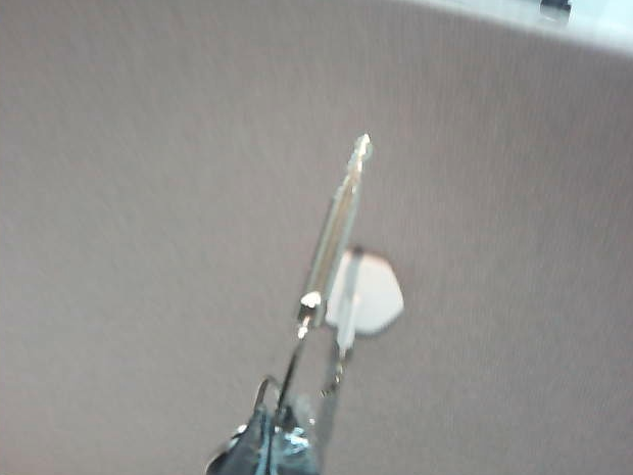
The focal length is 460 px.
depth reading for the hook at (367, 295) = 15 centimeters
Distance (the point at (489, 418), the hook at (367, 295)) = 7 centimeters
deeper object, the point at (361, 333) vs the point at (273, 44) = the point at (361, 333)
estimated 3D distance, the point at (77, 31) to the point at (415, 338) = 14 centimeters
